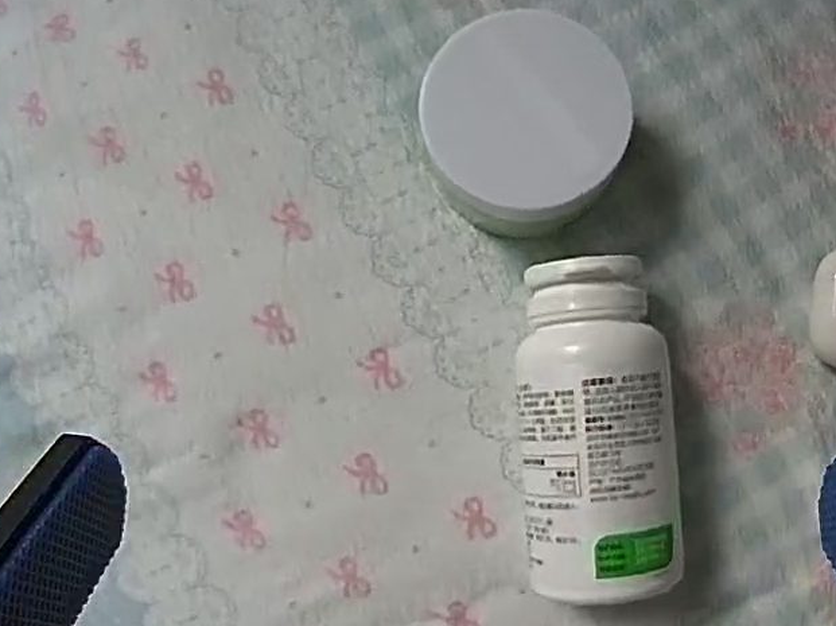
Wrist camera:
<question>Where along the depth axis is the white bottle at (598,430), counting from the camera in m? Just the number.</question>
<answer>0.234</answer>
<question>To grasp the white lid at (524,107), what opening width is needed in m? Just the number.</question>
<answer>0.068</answer>
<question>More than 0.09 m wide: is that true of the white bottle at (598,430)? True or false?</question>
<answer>False.</answer>
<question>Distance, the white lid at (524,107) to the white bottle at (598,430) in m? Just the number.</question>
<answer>0.103</answer>
